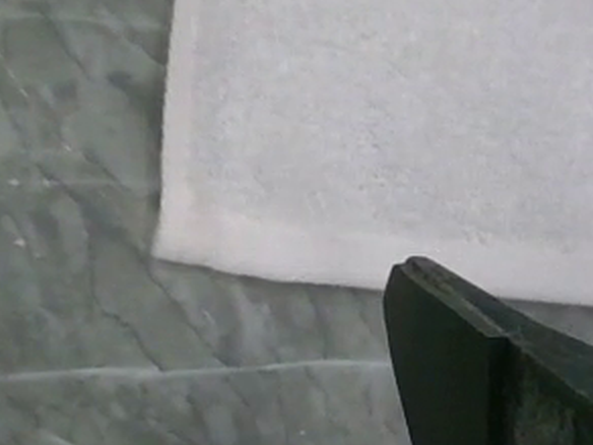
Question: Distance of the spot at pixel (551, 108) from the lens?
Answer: 22.3 centimetres

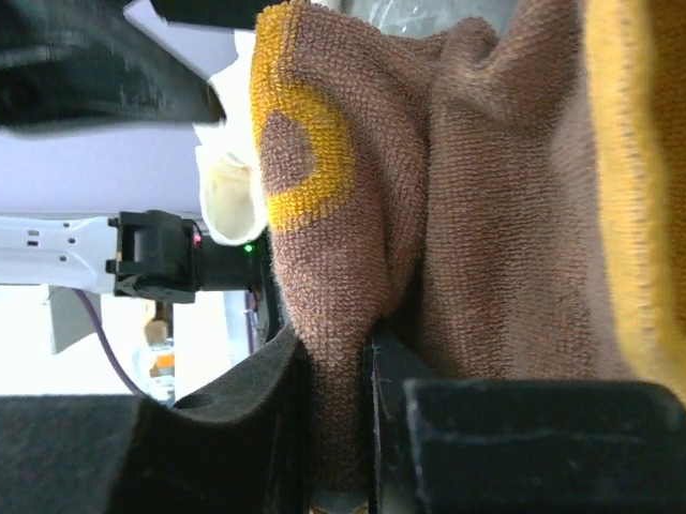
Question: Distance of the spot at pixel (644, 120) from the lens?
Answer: 7.4 centimetres

